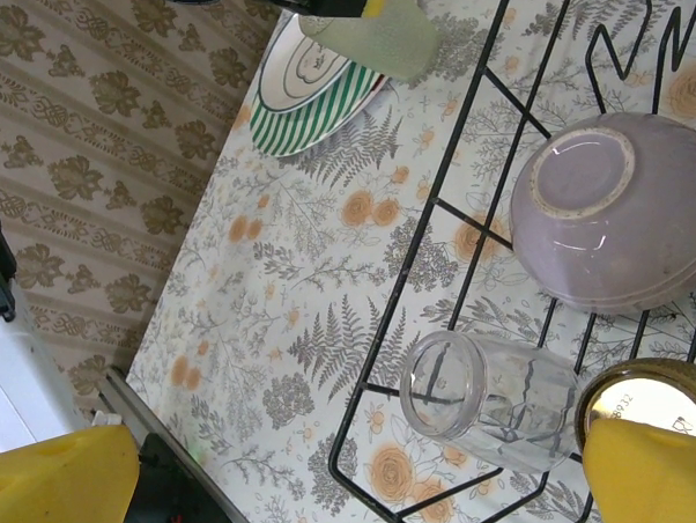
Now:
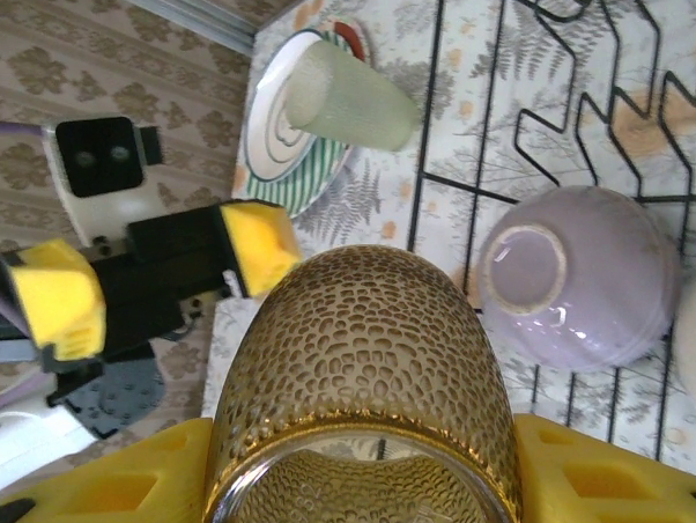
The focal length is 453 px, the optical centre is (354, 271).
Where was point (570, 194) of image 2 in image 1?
[633, 116]
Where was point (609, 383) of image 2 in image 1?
[624, 339]
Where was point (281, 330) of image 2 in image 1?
moved
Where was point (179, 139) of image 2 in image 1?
[188, 63]
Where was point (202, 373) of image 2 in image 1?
[148, 313]
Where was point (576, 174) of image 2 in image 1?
hidden
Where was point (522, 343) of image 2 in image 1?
[557, 257]
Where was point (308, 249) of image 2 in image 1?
[303, 190]
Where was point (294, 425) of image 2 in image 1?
moved
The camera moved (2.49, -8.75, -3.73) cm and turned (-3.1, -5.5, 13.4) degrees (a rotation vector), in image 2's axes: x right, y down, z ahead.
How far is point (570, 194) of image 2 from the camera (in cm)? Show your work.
Same point in image 1: (633, 116)
Lens distortion: small
Corrected for the turn = (633, 116) rotated by (3.1, 5.5, -13.4) degrees = (653, 5)
Disparity in y = 5 - 194 = -189 px
Pixels from centre = 5 - 271 = -266 px
Depth = (focal length * move down - pixels from centre * move ahead) / disparity = (453 * (-8.75) - (-266) * (-3.73)) / (-189) = (-3963.75 - 992.18) / (-189) = -4955.93 / (-189) = 26.2 cm
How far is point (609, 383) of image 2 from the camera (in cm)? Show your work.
Same point in image 1: (624, 339)
Lens distortion: small
Corrected for the turn = (624, 339) rotated by (3.1, 5.5, -13.4) degrees = (692, 244)
Disparity in y = 244 - 383 = -139 px
Pixels from centre = 244 - 271 = -27 px
Depth = (focal length * move down - pixels from centre * move ahead) / disparity = (453 * (-8.75) - (-27) * (-3.73)) / (-139) = (-3963.75 - 100.71) / (-139) = -4064.46 / (-139) = 29.2 cm
